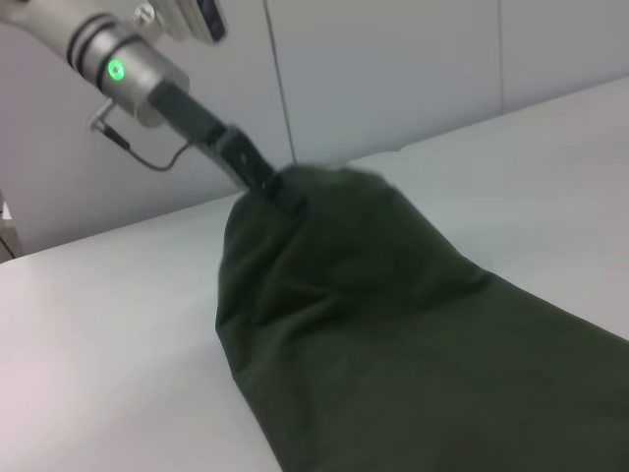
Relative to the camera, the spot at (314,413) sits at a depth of 39 centimeters.
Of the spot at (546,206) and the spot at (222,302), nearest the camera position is the spot at (222,302).
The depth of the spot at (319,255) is 53 centimeters.
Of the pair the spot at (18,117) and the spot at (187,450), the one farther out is the spot at (18,117).
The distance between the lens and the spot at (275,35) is 83 centimeters.
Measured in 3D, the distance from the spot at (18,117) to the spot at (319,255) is 47 centimeters.
